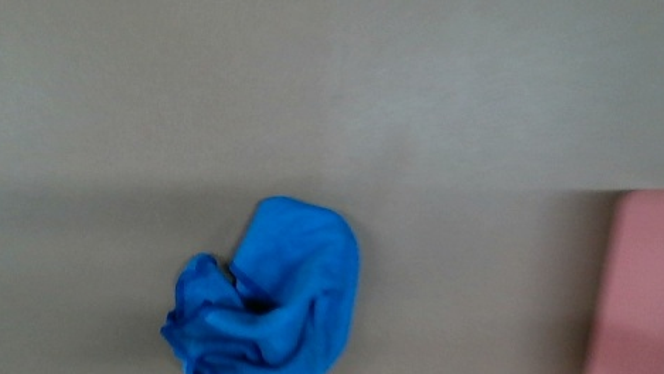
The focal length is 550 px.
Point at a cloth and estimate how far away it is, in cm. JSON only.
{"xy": [262, 335], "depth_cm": 32.6}
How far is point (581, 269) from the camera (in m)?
0.374
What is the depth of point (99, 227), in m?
0.371
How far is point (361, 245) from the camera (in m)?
0.373
